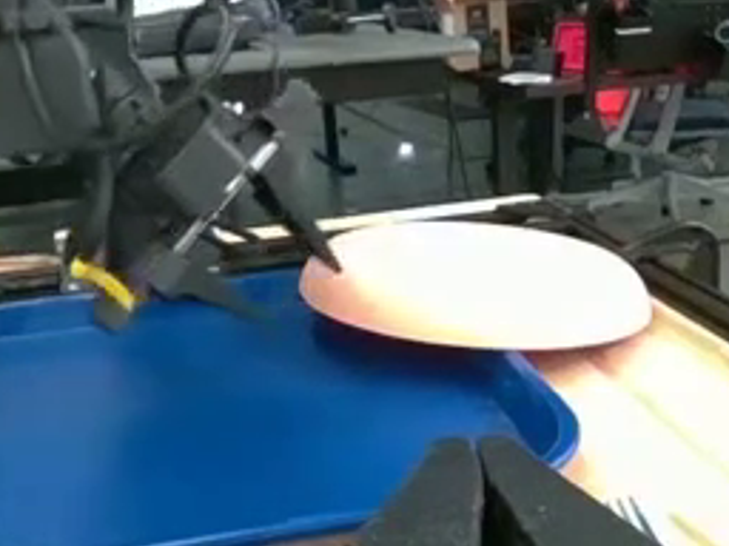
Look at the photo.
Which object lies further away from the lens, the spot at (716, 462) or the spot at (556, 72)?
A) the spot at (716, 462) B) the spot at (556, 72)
B)

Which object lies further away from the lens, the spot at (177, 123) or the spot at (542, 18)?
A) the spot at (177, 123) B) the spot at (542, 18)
B)

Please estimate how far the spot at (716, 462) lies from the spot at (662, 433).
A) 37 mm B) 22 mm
A)

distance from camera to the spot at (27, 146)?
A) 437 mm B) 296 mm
A)

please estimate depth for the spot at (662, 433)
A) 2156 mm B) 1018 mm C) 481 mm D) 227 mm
C)

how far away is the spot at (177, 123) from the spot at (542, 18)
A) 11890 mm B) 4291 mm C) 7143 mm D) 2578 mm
D)

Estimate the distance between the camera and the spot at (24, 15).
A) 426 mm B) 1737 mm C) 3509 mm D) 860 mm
A)

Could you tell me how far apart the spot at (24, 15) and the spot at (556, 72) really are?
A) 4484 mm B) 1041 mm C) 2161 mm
C)

